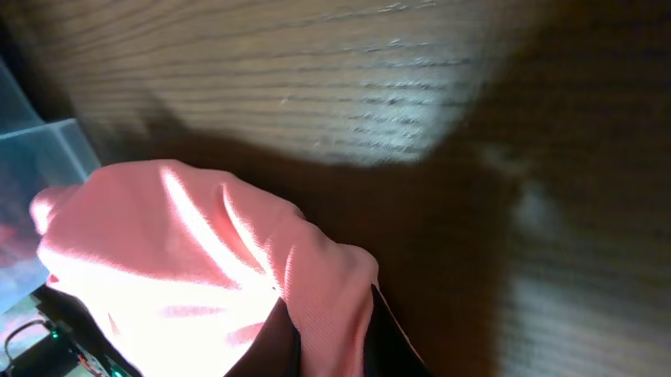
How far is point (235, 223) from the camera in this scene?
0.095 metres

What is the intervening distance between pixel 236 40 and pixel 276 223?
0.047 metres

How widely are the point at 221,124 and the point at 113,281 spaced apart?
0.218ft

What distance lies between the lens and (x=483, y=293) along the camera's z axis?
0.274 ft

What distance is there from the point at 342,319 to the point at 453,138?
44 millimetres

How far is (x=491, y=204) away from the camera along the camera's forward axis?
7.1 cm

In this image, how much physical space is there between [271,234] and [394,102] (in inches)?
1.78

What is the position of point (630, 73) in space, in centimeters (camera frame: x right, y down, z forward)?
(4.3, -1.6, 4.9)

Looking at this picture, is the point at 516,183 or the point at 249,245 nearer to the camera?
the point at 516,183

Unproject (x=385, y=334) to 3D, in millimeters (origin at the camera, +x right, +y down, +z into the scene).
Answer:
(10, 29, 66)

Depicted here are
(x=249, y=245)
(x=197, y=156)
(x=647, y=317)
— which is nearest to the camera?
(x=647, y=317)

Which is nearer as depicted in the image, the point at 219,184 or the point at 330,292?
the point at 330,292

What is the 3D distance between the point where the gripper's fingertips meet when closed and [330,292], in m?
0.021

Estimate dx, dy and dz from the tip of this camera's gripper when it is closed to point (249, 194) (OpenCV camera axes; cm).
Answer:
(-2.4, -3.3, 0.3)

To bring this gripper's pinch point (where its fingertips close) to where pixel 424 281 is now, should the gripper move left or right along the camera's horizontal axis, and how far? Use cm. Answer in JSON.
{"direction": "right", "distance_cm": 2.5}

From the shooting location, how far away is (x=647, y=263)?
0.060 meters

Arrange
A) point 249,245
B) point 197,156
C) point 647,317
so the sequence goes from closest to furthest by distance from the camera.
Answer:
point 647,317
point 249,245
point 197,156

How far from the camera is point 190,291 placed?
0.107 meters

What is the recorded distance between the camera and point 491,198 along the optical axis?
7.0 centimetres

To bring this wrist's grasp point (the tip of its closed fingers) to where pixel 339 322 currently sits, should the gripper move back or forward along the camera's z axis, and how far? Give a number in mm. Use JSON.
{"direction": "back", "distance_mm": 23}

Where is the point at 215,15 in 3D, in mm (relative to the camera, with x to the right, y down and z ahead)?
(-29, -42, 83)

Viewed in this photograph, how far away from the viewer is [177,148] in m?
0.125

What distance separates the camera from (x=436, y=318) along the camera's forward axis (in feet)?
0.320

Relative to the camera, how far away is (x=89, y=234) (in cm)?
11.7

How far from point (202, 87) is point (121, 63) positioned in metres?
0.041

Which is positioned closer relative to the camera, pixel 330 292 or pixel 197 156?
pixel 330 292

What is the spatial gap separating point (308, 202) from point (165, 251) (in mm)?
49
